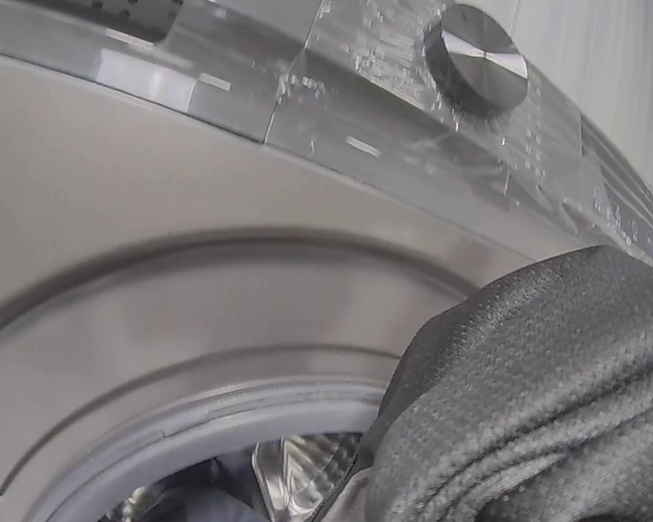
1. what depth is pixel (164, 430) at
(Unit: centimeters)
14.3 cm
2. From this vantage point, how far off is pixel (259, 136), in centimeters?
14.0 cm
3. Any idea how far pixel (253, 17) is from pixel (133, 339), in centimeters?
12.9 cm
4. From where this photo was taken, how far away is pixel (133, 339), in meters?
0.142 m
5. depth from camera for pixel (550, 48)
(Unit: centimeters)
96.9 cm
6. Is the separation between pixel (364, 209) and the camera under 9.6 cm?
no
